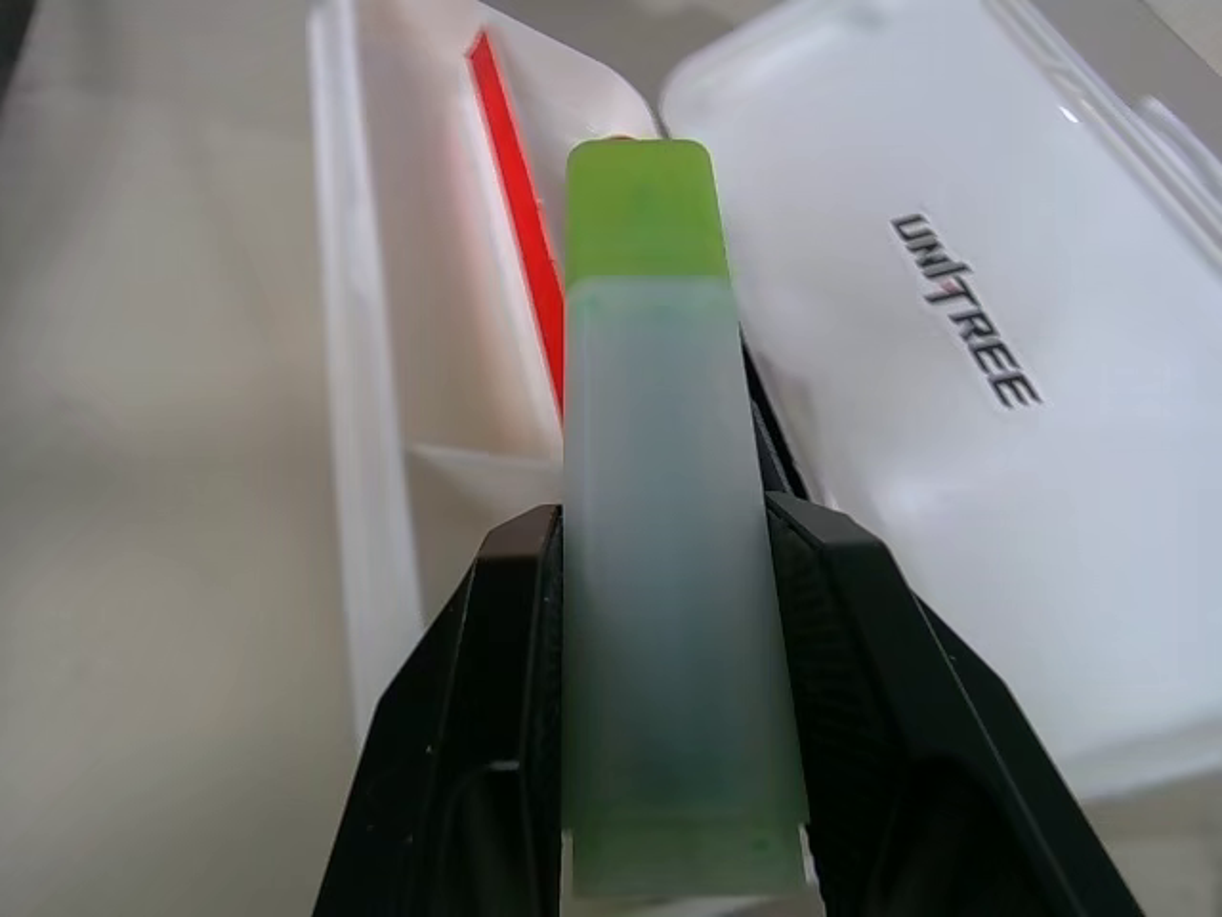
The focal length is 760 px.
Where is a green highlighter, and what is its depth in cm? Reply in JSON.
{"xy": [684, 793], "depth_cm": 7.3}
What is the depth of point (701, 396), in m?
0.096
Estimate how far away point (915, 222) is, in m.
0.172
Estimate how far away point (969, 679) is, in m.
0.061
